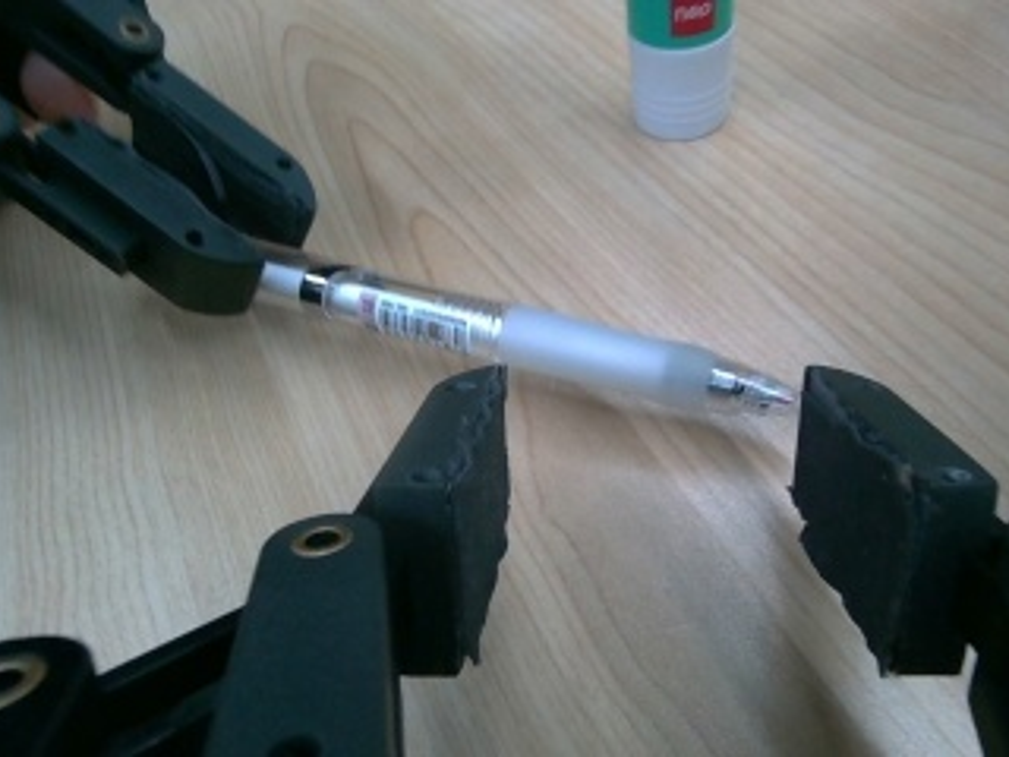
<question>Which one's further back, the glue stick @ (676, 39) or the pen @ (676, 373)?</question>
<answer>The glue stick is the more distant one.</answer>
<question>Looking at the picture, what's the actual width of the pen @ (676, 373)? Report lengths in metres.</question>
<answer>roughly 0.012 m</answer>
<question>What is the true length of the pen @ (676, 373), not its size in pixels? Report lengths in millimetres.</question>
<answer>I'd guess 102 mm.</answer>
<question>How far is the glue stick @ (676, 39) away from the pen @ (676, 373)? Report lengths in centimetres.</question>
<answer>Somewhere around 8.4 cm.</answer>
